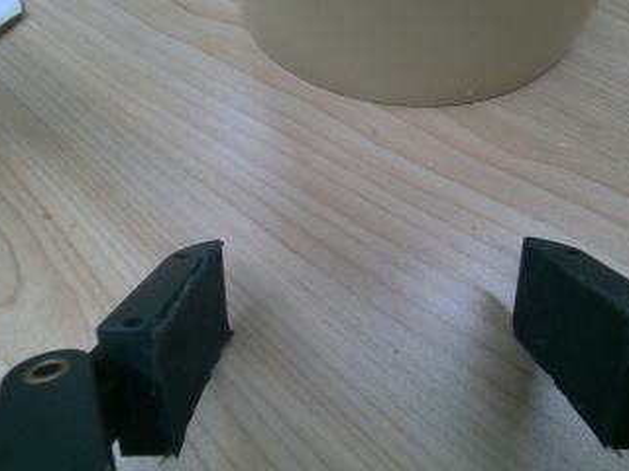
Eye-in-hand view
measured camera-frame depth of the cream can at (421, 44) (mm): 122
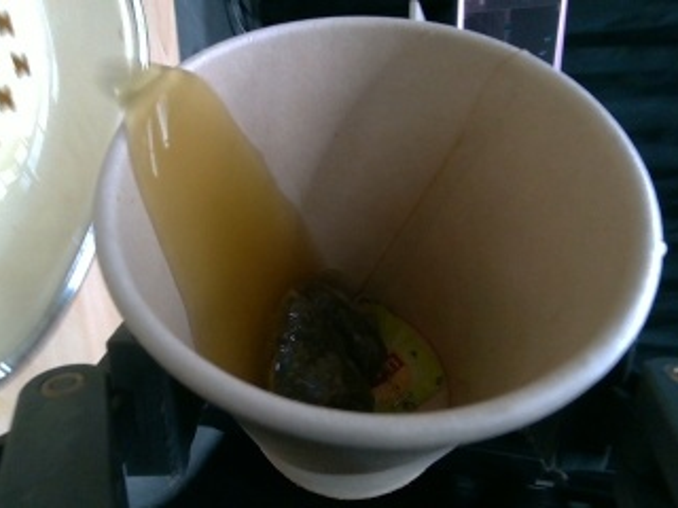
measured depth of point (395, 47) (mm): 70
